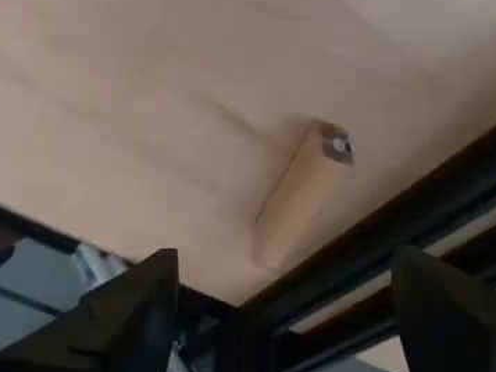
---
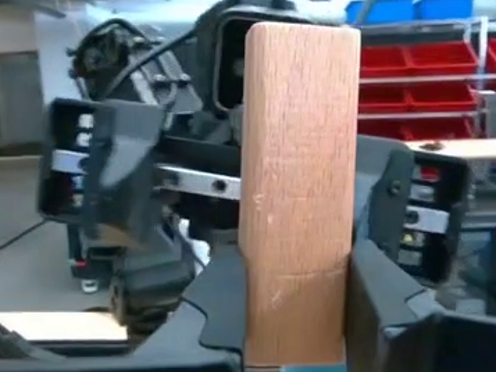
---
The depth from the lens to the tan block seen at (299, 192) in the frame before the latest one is 203 millimeters.
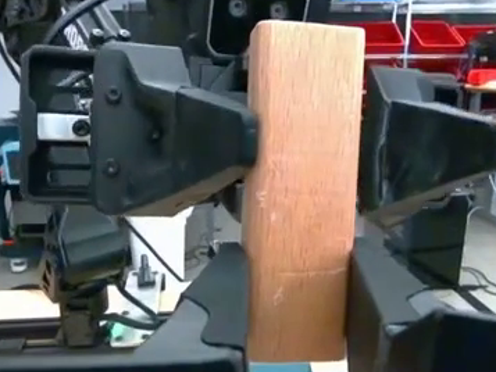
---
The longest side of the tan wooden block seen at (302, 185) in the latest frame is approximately 73 millimeters.
